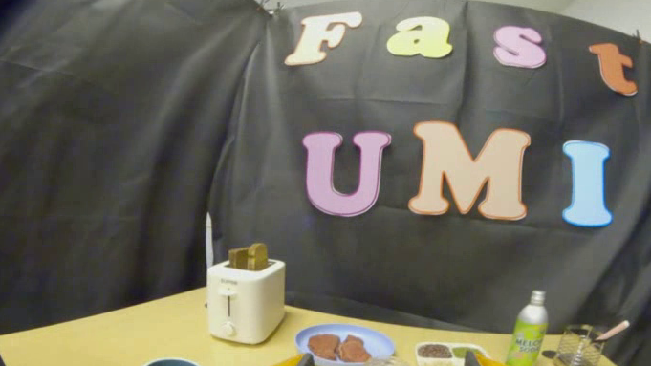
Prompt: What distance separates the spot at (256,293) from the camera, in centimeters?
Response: 54.3 cm.

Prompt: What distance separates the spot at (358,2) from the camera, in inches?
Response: 47.0 in.

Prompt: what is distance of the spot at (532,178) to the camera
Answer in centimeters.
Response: 73.7 cm.

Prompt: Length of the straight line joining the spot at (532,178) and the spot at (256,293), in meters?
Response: 0.777 m.

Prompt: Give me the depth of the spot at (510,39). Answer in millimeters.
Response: 859 mm.

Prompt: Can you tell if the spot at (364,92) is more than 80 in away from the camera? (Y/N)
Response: N.

